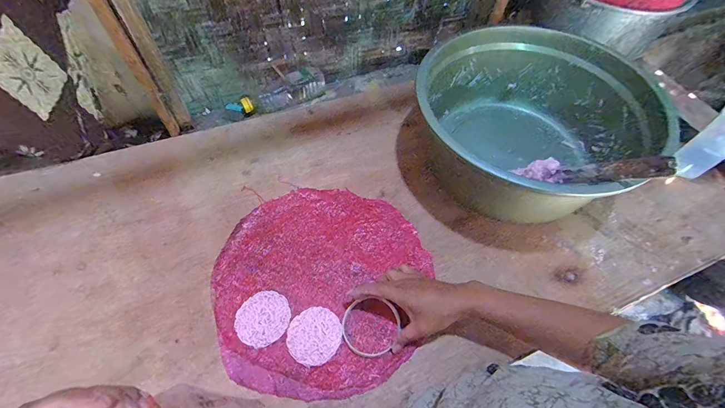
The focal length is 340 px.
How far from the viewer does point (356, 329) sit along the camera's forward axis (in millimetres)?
511

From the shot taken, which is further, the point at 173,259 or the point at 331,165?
the point at 331,165

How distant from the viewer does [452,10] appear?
0.932m

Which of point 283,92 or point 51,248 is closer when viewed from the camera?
point 51,248

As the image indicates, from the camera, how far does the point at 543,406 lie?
0.288m

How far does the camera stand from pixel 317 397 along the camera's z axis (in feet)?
1.512

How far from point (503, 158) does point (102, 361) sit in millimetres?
784

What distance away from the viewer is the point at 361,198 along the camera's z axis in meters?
0.646

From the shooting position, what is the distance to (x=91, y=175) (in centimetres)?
65.4

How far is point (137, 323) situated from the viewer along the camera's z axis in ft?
1.639

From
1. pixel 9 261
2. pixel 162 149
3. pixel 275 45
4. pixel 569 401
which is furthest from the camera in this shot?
pixel 275 45

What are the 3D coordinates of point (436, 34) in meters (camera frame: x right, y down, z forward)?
(0.217, -0.498, 0.988)

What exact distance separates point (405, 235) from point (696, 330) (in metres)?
1.540

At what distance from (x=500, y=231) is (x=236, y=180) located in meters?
0.512

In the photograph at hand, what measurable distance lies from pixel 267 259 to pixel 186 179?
245mm

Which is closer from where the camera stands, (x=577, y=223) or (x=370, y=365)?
(x=370, y=365)

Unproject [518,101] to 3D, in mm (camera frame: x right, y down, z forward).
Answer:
(367, -241, 792)

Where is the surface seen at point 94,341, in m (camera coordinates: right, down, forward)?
(-0.382, 0.195, 0.480)

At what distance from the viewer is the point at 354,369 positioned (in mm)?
481

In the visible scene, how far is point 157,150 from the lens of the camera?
0.699 metres

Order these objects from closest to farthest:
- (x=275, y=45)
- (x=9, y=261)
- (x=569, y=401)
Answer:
(x=569, y=401) → (x=9, y=261) → (x=275, y=45)

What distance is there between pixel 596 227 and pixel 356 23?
2.374ft

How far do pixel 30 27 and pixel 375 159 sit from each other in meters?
0.593
